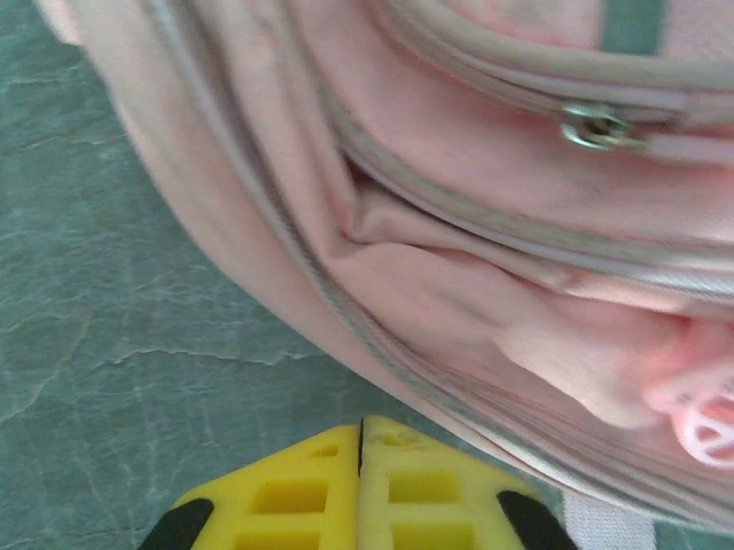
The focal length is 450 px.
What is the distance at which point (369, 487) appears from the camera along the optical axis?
65 mm

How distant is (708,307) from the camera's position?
95mm

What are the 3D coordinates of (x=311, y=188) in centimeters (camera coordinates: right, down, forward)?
(-1.3, -2.2, 11.3)

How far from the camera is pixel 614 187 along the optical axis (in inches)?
3.83

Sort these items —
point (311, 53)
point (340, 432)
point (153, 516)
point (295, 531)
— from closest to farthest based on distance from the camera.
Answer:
point (295, 531)
point (340, 432)
point (311, 53)
point (153, 516)

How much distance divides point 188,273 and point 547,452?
0.382 ft

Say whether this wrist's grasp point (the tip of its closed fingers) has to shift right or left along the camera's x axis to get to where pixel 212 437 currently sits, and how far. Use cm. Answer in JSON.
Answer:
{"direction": "left", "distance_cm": 4.7}

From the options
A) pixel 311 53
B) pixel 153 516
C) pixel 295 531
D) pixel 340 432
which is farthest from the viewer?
pixel 153 516

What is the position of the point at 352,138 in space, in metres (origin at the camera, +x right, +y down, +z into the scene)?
(-0.002, -0.034, 0.112)

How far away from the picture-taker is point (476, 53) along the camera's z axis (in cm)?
9.6

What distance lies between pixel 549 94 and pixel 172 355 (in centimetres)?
12.7

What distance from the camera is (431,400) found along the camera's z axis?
11.9 cm

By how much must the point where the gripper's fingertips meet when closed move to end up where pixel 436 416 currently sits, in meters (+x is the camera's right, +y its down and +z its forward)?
(0.020, 0.004, 0.032)

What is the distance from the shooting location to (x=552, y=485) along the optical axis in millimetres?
132

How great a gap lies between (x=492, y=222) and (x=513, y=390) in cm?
4.5

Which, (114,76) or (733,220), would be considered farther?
(114,76)

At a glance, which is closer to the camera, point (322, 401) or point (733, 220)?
point (733, 220)

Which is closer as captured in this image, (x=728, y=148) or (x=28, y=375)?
(x=728, y=148)

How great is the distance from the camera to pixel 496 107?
0.103m

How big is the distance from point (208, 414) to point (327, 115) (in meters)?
0.096

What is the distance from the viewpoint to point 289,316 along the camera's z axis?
128 millimetres

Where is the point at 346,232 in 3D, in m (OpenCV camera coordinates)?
(-0.004, -0.011, 0.117)

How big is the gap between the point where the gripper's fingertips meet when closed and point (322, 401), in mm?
47

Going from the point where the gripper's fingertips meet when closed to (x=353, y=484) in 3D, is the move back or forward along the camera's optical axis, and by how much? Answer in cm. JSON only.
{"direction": "back", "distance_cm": 2.8}

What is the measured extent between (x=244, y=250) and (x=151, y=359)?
0.166 feet

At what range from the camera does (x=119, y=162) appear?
147 millimetres
